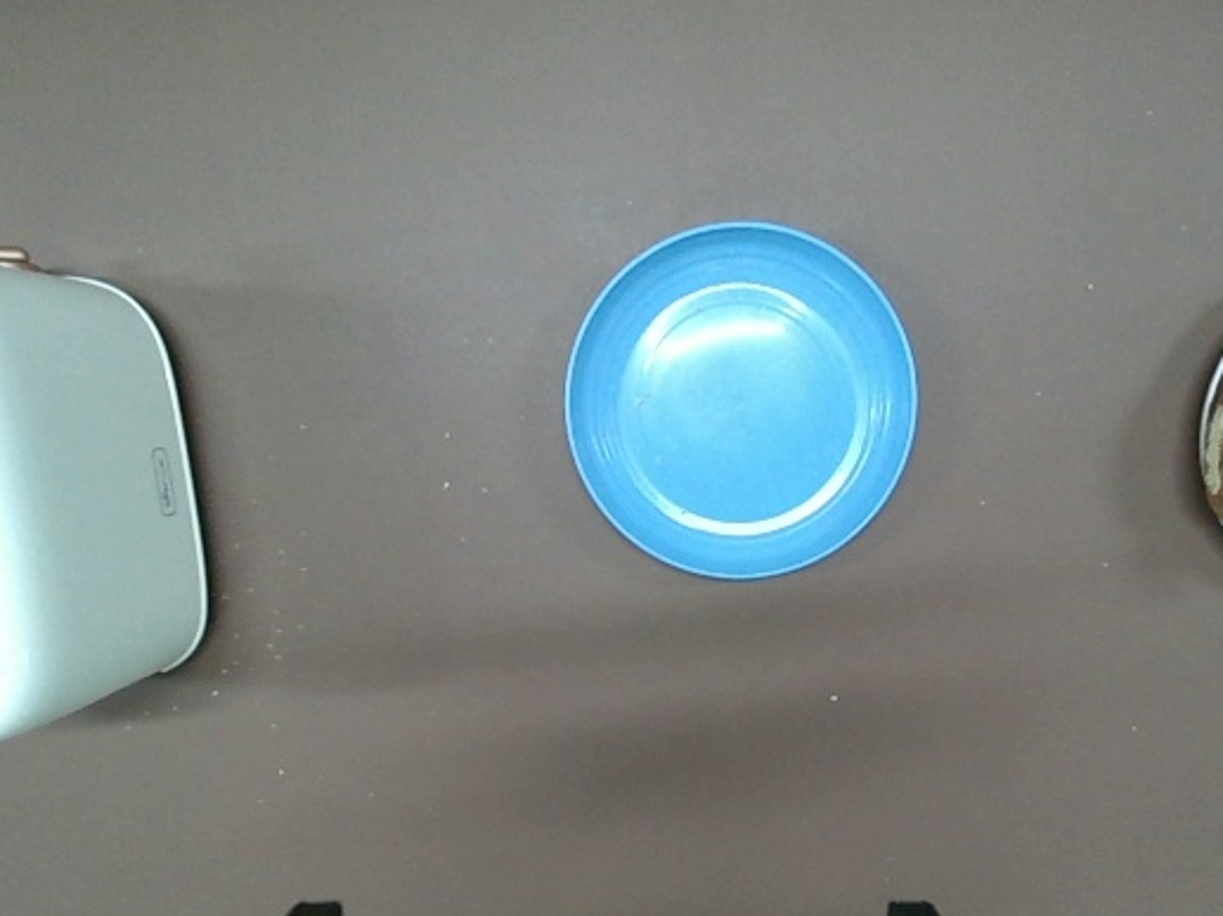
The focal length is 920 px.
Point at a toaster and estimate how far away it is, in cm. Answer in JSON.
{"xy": [57, 526], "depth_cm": 41.7}
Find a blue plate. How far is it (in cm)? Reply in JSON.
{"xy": [741, 391], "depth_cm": 53.1}
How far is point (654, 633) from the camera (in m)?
0.565
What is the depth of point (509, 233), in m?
0.523
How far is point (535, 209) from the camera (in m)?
0.521
